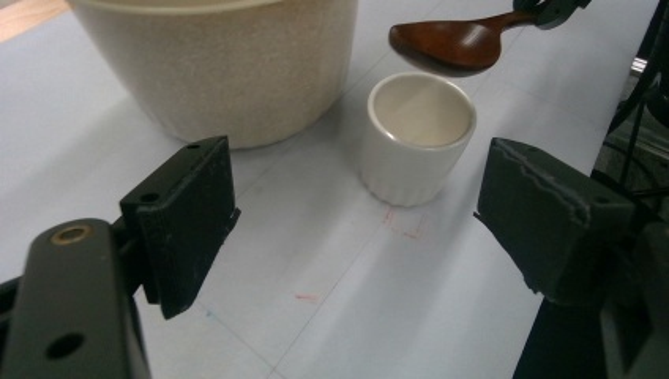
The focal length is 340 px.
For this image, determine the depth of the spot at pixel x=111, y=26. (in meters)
0.158 meters
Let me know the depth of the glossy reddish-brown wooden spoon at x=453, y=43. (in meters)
0.171 meters
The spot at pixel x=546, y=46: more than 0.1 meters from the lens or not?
yes
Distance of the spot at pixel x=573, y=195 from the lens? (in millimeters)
73 millimeters
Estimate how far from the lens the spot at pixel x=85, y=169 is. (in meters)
0.252 meters
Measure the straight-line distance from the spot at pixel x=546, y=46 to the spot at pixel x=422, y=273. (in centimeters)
28.8 centimeters
